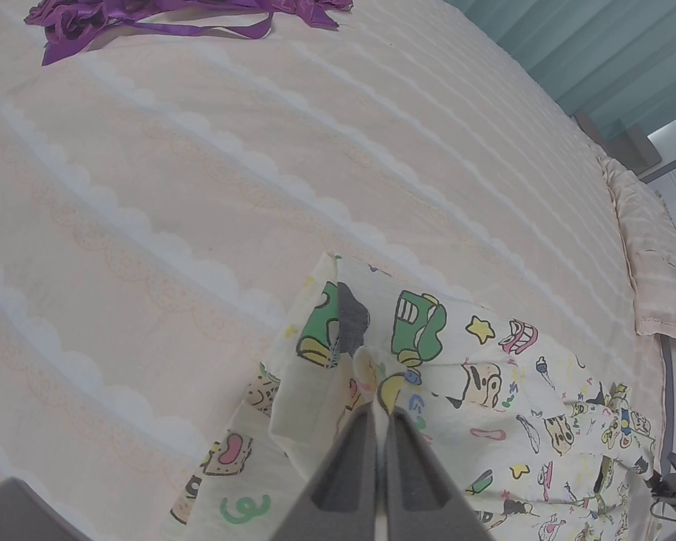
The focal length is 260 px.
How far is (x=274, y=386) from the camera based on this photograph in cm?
12.2

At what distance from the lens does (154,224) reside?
0.438 feet

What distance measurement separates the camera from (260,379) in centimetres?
12.6

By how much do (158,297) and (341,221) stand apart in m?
0.116

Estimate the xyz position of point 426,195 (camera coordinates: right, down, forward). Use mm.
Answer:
(74, -64, 213)

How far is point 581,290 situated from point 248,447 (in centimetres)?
41.3

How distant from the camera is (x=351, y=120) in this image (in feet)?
0.696

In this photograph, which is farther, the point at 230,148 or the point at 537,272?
the point at 537,272

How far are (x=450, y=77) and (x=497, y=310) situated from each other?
0.367 meters

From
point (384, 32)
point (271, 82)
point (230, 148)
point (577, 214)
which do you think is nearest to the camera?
point (230, 148)

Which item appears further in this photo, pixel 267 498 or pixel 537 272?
pixel 537 272

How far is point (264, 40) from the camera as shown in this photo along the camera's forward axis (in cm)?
21.6

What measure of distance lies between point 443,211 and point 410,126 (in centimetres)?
10.1

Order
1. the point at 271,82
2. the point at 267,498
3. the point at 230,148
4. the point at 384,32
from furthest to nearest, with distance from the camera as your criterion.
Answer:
the point at 384,32 → the point at 271,82 → the point at 230,148 → the point at 267,498

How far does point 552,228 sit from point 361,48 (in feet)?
1.138

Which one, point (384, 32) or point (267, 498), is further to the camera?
point (384, 32)

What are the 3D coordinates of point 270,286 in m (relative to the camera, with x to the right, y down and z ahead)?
(-0.037, 0.008, 0.145)

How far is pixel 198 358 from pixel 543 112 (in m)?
0.875

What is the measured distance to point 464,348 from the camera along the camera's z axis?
5.87 inches

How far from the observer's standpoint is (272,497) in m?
0.101

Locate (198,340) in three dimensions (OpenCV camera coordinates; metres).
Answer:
(-0.070, 0.035, 0.125)

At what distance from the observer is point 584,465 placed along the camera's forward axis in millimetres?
164

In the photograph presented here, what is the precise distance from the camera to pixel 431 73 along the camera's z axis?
12.25 inches
